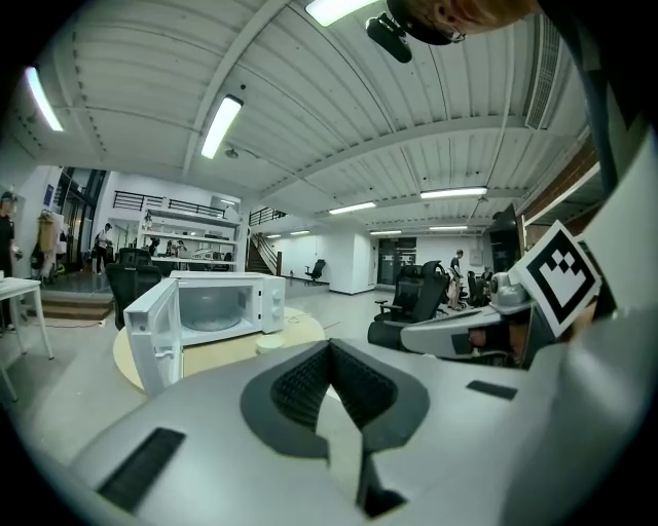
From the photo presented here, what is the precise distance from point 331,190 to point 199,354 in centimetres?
393.9

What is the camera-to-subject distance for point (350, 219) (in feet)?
18.091

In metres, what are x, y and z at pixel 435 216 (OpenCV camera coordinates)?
(3.609, -1.603, 4.482)

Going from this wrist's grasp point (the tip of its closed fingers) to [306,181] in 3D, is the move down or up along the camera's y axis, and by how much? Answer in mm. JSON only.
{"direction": "up", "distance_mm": 1732}

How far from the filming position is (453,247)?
15.385ft

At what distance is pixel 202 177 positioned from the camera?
103.04 inches

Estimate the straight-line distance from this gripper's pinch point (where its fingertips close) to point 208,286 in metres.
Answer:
0.562

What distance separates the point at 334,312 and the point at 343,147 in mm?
3295

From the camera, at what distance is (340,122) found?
64.07 inches

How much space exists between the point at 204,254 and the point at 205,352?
303.0 cm

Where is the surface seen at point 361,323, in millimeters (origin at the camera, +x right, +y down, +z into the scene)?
(677, 1182, 2956)

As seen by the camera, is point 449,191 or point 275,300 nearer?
point 275,300

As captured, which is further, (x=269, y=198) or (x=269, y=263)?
(x=269, y=263)

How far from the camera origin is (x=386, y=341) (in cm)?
118.9

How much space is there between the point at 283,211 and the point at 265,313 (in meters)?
4.345

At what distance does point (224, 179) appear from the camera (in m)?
2.956

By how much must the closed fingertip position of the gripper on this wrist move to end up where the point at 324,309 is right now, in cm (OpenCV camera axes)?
(-8.2, 106.4, 359.0)

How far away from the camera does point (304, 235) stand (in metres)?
6.187

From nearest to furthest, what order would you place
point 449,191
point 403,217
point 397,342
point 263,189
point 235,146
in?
point 397,342 < point 235,146 < point 449,191 < point 263,189 < point 403,217

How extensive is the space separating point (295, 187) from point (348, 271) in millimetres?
3350

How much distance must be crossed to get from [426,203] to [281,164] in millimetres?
3808

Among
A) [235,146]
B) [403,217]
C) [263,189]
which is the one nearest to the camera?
[235,146]

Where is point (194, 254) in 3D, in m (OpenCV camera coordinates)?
(-2.639, -0.195, 2.551)

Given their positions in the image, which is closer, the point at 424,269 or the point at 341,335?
the point at 424,269

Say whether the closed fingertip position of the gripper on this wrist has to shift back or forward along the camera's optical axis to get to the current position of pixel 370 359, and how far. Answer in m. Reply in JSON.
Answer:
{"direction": "back", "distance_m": 0.038}

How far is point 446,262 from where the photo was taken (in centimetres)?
480.7

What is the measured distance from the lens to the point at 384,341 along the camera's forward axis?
119.9 cm
